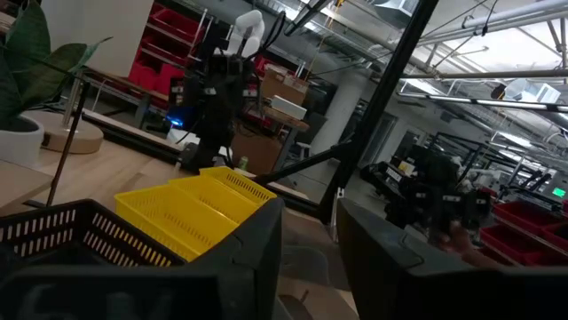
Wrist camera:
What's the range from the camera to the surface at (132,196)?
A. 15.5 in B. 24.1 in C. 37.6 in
A
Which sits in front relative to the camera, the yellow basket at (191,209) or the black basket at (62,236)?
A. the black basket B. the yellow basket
A
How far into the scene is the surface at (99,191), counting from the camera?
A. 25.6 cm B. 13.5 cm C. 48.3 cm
C
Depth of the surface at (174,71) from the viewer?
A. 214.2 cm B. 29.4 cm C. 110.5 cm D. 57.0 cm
A
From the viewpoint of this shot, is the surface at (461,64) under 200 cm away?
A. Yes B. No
B
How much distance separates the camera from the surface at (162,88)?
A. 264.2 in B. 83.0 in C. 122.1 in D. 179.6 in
B
